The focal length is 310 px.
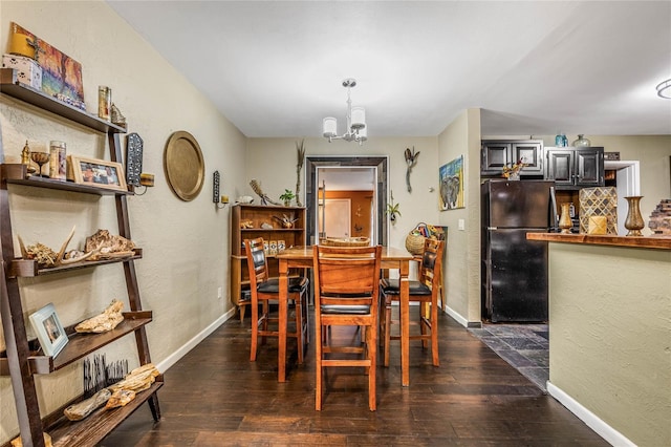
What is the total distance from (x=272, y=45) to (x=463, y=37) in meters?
1.32

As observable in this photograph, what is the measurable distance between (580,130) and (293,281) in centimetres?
441

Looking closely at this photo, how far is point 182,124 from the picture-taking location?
2.66 m

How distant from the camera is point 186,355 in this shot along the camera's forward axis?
264cm

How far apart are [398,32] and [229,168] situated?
258 centimetres

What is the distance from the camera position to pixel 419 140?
4547mm

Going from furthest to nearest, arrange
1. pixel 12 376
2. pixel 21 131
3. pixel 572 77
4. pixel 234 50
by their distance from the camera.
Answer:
pixel 572 77 > pixel 234 50 > pixel 21 131 > pixel 12 376

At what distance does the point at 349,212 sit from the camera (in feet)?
29.7

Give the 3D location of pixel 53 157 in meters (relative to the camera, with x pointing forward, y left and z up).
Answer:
(1.29, 1.18, 0.28)

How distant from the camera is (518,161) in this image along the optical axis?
388cm

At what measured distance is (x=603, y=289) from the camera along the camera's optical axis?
165cm

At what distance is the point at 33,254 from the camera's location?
121 cm

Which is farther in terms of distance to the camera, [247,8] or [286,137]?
[286,137]

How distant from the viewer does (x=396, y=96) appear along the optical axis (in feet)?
10.0

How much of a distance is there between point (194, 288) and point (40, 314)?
1.60 meters

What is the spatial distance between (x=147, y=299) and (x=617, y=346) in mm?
2813

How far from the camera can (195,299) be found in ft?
9.37

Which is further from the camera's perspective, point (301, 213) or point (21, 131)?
point (301, 213)

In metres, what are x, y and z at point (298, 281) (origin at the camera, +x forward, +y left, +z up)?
(2.73, 0.33, -0.52)

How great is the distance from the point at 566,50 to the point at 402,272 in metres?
2.03

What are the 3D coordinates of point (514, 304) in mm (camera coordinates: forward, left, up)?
(3477, -2019, -918)

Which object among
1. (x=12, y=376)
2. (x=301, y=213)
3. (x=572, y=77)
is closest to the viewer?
(x=12, y=376)

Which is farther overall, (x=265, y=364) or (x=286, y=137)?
(x=286, y=137)
